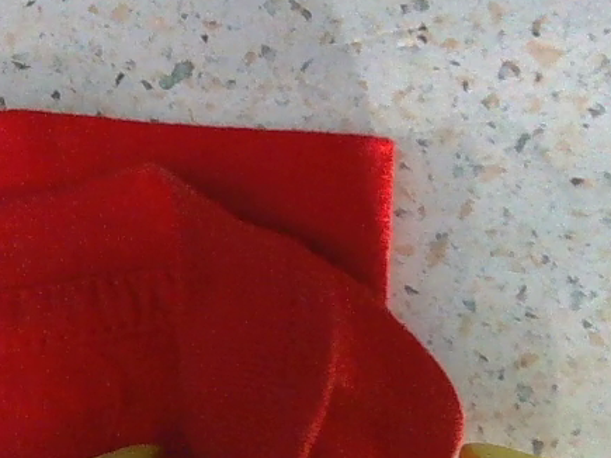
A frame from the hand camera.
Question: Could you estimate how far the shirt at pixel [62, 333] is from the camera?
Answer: Around 10.3 cm

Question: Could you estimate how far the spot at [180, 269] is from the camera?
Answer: Around 9.9 cm

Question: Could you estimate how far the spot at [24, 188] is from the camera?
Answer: Around 10.9 cm

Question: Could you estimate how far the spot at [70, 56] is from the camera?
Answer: Around 11.0 cm

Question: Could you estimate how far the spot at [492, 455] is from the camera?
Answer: Around 8.1 cm

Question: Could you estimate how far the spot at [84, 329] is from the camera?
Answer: Around 10.3 cm

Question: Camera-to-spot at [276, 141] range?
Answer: Around 10.2 cm

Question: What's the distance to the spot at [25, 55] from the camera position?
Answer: Around 11.1 cm

